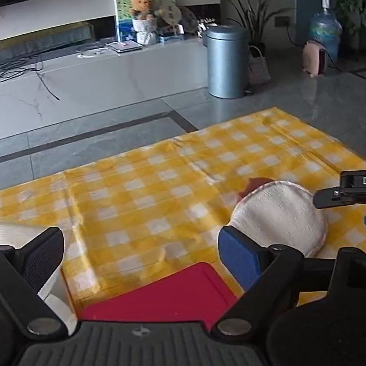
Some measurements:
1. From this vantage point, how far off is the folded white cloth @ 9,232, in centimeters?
I'd say 26.0 centimeters.
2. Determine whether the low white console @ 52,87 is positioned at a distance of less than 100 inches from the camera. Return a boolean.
True
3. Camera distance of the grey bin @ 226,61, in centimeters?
About 164.2 centimeters.
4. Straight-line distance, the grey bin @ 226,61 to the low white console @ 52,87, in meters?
Best guess: 0.918 meters.
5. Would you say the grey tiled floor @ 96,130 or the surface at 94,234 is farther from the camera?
The grey tiled floor @ 96,130, it's more distant.
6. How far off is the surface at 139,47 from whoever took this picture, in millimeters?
Around 1640 millimeters.
